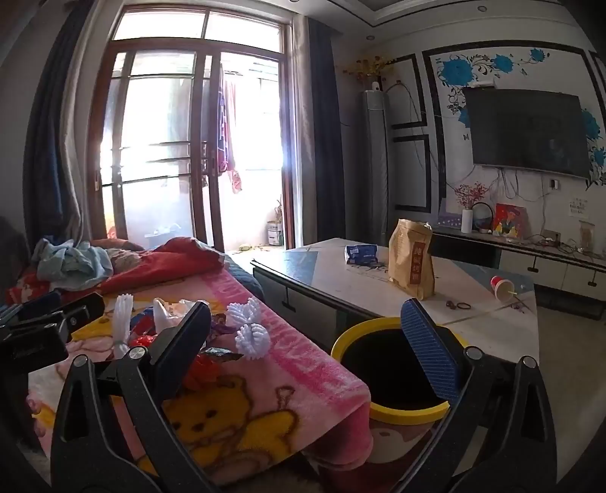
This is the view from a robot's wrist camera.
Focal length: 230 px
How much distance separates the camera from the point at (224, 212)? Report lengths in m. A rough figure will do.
About 2.57m from the camera.
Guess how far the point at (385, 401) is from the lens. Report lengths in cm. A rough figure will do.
About 43cm.
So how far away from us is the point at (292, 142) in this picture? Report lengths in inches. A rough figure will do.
Somewhere near 77in.
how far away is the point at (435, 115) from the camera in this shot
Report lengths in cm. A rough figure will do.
The camera is 182cm from the point at (435, 115).
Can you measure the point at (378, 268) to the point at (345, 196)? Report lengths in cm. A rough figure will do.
The distance is about 136cm.
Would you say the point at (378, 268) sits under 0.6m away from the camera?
no
